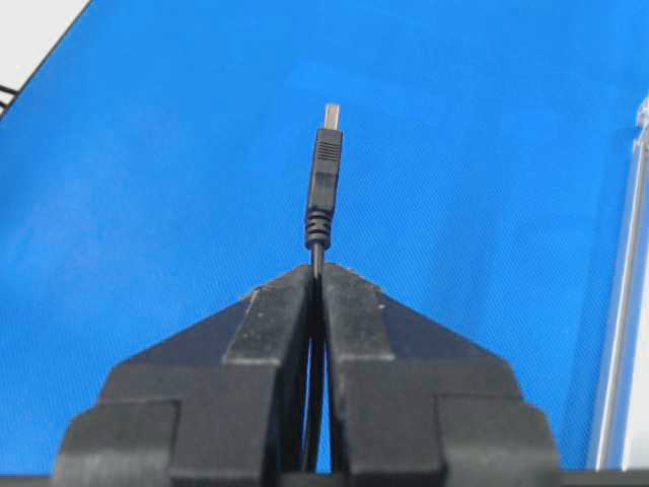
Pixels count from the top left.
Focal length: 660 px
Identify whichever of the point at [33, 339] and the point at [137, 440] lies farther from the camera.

The point at [33, 339]

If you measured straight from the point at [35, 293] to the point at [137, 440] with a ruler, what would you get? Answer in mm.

Roughly 186 mm

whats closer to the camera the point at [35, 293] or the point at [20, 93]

The point at [35, 293]

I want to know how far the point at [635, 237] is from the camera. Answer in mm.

Roughly 251 mm

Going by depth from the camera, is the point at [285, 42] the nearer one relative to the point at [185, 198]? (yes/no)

No

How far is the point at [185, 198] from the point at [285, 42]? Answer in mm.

Roughly 98 mm

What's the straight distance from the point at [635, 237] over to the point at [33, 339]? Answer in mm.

Roughly 226 mm

